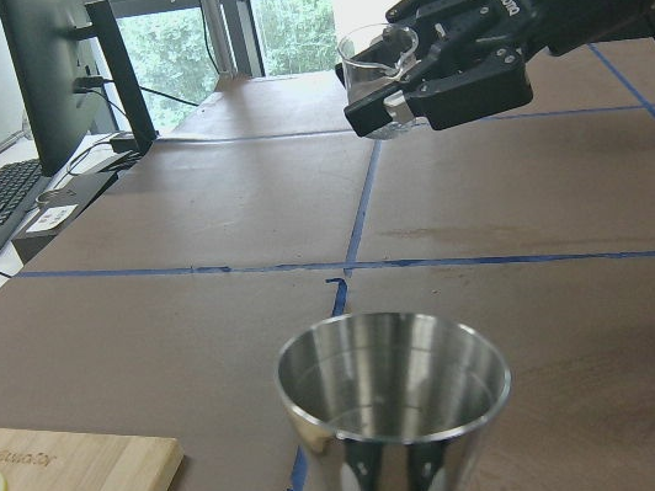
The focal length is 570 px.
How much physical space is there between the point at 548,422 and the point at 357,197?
0.40 m

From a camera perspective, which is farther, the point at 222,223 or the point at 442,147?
the point at 442,147

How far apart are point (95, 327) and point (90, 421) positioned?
0.13m

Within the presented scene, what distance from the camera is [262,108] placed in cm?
110.7

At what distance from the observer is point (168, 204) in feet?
2.58

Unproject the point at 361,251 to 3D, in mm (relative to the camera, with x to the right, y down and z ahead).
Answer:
(36, 7, 610)

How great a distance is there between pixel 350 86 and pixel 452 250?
300mm

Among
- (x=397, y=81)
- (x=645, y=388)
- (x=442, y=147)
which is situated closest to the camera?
(x=397, y=81)

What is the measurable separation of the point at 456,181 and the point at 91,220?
484 mm

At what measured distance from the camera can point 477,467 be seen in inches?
14.31

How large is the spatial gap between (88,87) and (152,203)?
0.38 metres

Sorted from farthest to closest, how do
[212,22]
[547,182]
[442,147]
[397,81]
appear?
1. [212,22]
2. [442,147]
3. [547,182]
4. [397,81]

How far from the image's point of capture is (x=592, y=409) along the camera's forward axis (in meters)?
0.39

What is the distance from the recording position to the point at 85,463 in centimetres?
39.2

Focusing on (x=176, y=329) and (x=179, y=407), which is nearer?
(x=179, y=407)

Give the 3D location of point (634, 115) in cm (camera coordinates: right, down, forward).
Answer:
(44.2, -18.8, 81.3)

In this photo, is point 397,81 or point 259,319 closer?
point 397,81

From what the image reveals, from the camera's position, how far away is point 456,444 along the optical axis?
0.18 m

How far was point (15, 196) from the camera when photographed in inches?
44.30

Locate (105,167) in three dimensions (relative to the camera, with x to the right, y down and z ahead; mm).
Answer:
(-425, -149, 1110)

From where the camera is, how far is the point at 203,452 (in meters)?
0.41

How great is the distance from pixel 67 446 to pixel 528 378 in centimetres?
33.7

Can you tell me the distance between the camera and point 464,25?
0.31m
